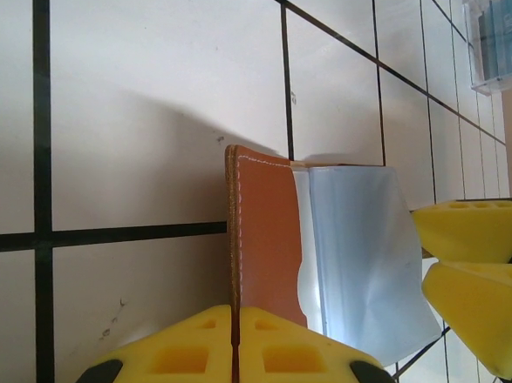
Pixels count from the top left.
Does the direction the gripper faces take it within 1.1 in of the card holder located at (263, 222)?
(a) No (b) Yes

b

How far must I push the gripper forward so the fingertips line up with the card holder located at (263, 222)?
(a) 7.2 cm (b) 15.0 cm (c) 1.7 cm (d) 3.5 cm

d

